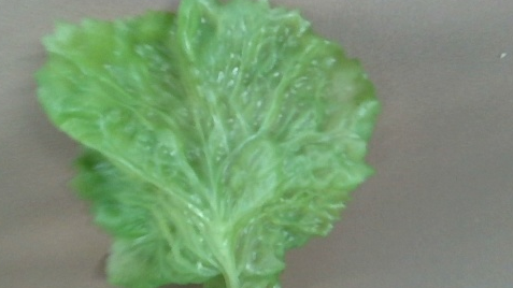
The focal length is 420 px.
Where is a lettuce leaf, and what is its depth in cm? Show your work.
Position in the image: (222, 119)
Endpoints: (38, 93), (350, 190)
Apparent span = sqrt((350 - 38)**2 + (190 - 93)**2) = 327 px
Real span ~ 11.5 cm
Distance = focal length * real span / apparent span = 420 * 11.5 / 327 = 14.8 cm
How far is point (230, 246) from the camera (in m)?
0.148
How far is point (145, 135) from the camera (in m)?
0.138
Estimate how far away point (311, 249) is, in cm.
18.9
